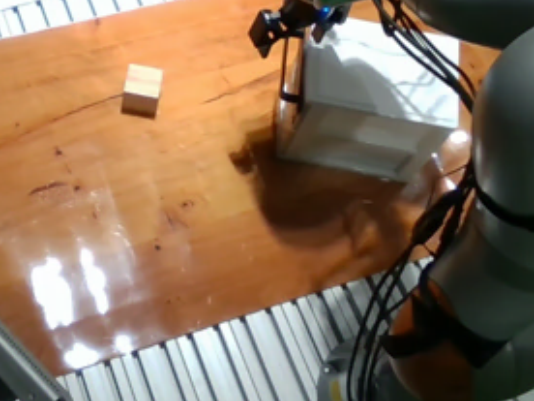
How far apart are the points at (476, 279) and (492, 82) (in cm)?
24.6
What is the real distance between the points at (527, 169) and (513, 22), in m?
0.169
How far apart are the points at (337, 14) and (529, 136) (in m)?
0.625
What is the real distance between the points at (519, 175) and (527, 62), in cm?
9.8
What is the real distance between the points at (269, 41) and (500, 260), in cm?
52.5
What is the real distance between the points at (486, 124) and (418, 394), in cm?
36.5
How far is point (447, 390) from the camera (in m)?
0.955
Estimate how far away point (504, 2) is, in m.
0.826
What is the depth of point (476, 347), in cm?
91.8
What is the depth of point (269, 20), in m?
1.236
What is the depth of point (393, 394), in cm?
100.5
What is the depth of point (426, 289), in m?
0.958
